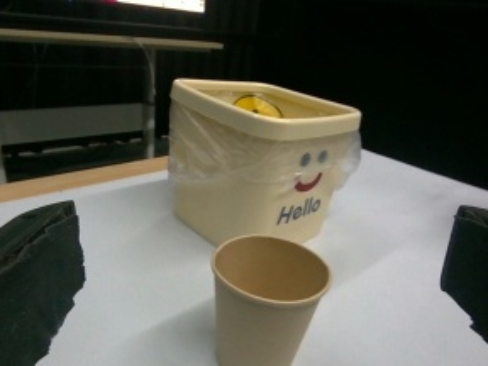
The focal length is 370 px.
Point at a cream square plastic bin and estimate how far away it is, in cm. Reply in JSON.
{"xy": [265, 146], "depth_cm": 31.2}
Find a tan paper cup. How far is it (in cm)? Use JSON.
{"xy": [273, 277], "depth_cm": 27.1}
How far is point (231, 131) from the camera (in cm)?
32.6
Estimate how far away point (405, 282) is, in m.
0.372
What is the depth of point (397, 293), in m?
0.353
